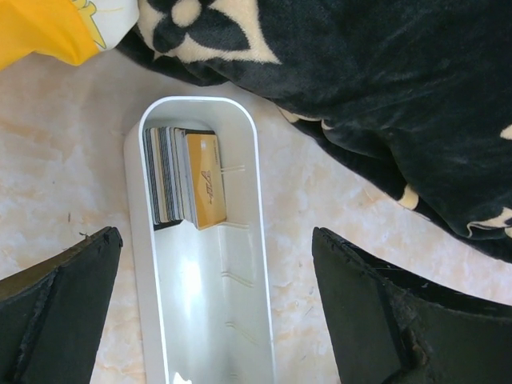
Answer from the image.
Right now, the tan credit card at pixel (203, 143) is 7.5 inches from the gripper tips.
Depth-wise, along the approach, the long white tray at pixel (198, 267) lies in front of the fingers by 3.6 inches.
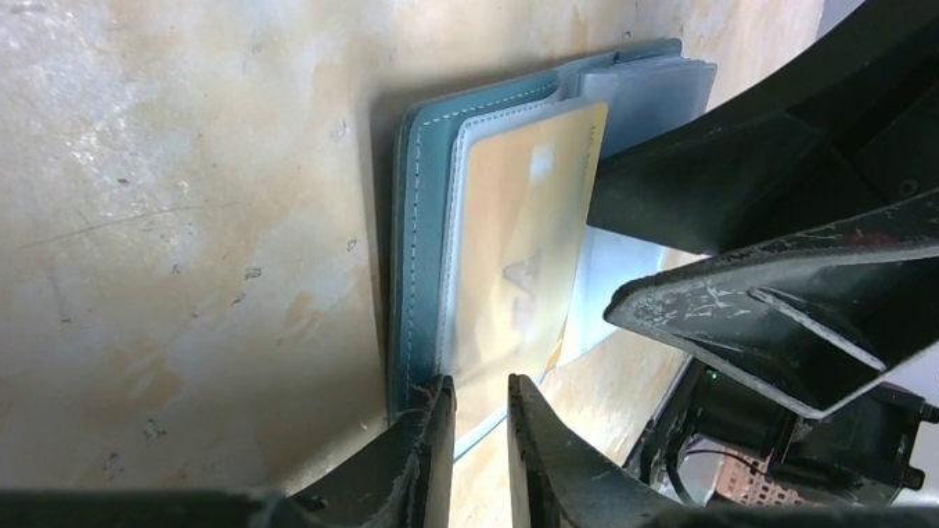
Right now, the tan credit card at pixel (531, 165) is 2.2 inches from the gripper tips.
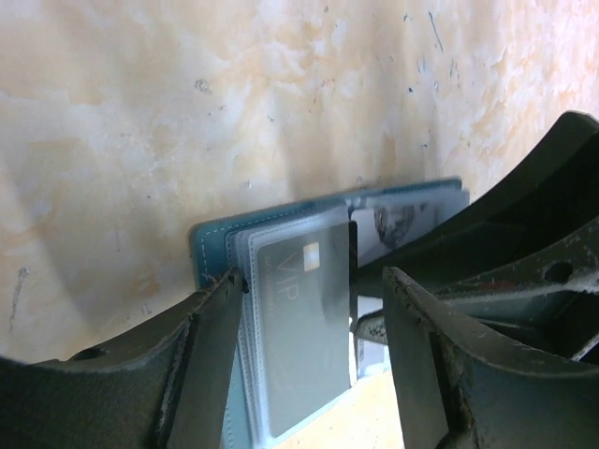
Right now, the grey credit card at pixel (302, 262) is 0.6 inches from the gripper tips.
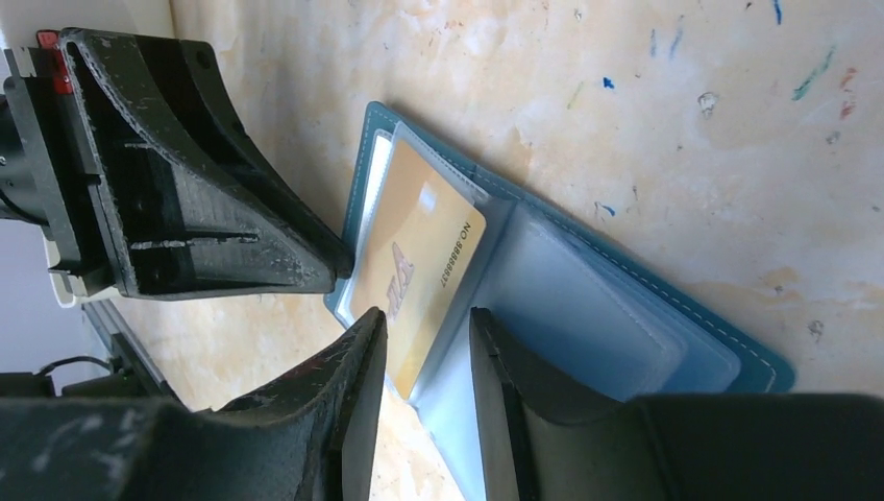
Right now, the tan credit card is 1.2 inches from the gripper tips.
